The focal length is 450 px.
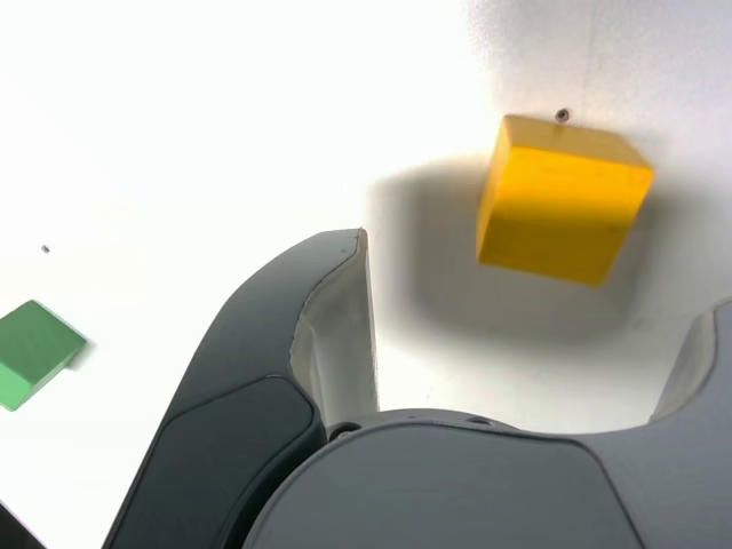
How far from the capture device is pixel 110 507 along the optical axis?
15.31 inches

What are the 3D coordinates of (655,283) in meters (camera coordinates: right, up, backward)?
(0.118, -0.003, -0.177)

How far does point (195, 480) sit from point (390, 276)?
0.149 metres

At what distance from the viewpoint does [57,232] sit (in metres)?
0.235

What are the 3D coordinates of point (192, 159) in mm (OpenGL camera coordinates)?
(-74, 51, -195)

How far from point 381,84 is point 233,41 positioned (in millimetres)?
58

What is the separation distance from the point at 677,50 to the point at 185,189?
19.3 cm

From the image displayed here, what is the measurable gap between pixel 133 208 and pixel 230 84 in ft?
0.277

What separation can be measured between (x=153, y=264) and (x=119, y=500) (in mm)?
266

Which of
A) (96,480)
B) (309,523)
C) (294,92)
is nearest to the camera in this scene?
(309,523)

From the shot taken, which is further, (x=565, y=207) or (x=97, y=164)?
(x=97, y=164)

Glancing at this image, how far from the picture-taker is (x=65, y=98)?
19.4 cm

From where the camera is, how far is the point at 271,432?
0.214ft

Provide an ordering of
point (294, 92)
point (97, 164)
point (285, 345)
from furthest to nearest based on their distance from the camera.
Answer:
point (97, 164) → point (294, 92) → point (285, 345)

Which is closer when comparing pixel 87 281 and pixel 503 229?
pixel 503 229

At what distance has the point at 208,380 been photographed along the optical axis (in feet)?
0.245

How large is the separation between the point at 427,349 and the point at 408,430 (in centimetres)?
16.2

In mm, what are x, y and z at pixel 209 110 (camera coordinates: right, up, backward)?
(-62, 67, -182)

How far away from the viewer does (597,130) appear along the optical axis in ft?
0.502

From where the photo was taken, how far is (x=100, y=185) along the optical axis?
0.213 meters

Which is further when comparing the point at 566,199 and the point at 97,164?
the point at 97,164

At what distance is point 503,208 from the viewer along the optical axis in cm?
13.6

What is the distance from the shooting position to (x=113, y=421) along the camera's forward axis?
1.037 feet
